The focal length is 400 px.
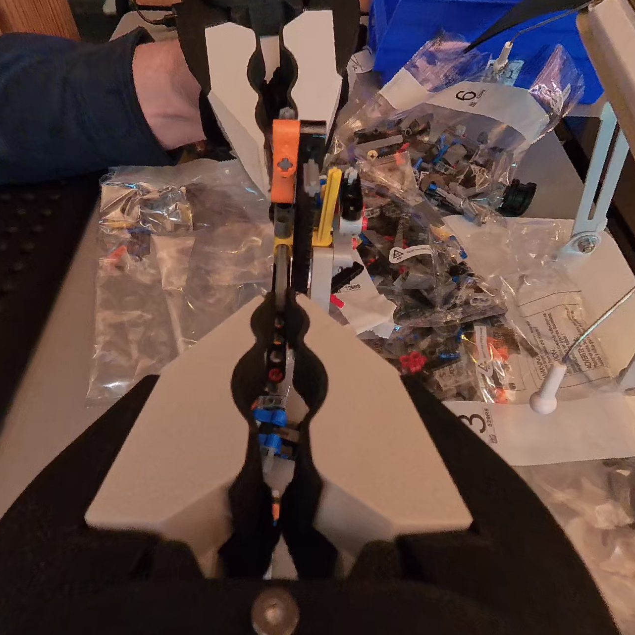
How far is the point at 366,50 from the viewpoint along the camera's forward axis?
1.929 ft

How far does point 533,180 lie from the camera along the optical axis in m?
0.46

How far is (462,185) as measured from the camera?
1.329 feet

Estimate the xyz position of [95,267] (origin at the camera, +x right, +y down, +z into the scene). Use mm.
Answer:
(-198, -43, 336)

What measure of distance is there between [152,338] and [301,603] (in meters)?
0.28

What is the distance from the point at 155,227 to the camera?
33.9cm

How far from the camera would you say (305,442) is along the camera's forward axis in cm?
7.6

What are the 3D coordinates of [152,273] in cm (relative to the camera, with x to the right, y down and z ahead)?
(-14.4, -3.7, 33.1)

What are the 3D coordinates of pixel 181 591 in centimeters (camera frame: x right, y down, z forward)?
(-1.8, 3.5, 4.8)

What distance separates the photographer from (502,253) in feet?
1.23

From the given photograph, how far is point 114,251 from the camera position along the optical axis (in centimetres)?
33.5

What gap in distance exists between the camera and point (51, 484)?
0.207 ft

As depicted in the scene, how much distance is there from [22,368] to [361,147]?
0.38 meters

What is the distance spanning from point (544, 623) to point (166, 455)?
0.203 ft

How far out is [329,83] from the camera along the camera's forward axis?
19.1 centimetres
